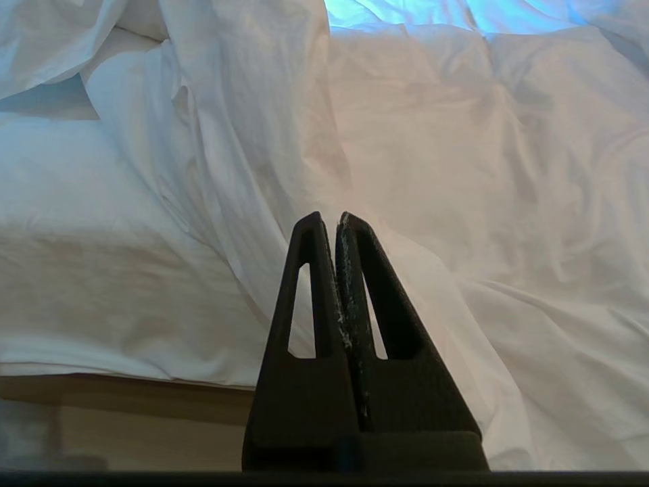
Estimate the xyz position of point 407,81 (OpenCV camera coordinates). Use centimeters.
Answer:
(11.0, -21.7, 59.0)

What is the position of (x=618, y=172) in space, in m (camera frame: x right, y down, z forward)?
(0.287, -0.070, 0.437)

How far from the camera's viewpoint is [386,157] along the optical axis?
447 mm

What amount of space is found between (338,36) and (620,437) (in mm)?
634

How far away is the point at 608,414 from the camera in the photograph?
0.372 metres

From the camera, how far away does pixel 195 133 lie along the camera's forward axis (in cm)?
38.9

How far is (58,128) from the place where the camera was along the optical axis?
55.1 centimetres

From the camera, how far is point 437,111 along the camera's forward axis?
0.498 m

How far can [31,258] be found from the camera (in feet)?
1.625

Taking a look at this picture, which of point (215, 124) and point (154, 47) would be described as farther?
point (154, 47)

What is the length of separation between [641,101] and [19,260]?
771 mm

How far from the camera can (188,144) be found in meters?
0.405

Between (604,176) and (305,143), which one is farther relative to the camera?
(604,176)

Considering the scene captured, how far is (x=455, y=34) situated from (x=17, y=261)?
735mm

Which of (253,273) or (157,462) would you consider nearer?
(253,273)

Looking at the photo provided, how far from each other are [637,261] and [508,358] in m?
0.142

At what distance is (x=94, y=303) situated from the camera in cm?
53.3
